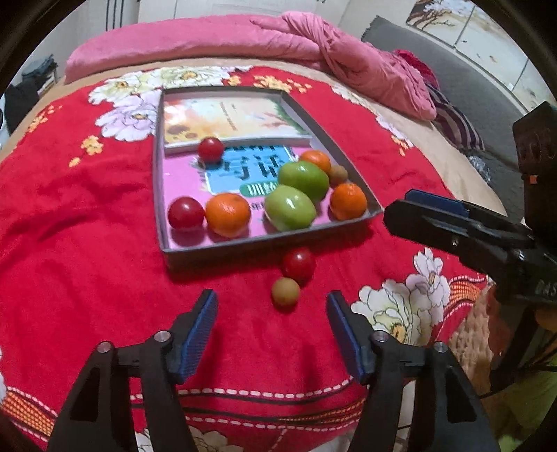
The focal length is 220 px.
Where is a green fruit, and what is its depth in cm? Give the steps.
Position in the image: (289, 209)
Opposite edges: (272, 191), (305, 227)
Size in the image = √((305 - 272)² + (227 - 191)²) = 49 px
Physical size ≈ 4.3 cm
Depth = focal length × physical size / size in the image = 220 × 4.3 / 49 = 19.3 cm
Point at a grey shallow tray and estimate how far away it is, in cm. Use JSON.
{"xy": [178, 258], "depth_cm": 14.4}
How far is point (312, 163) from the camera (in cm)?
23.0
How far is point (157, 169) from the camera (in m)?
0.177
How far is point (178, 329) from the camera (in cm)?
8.1
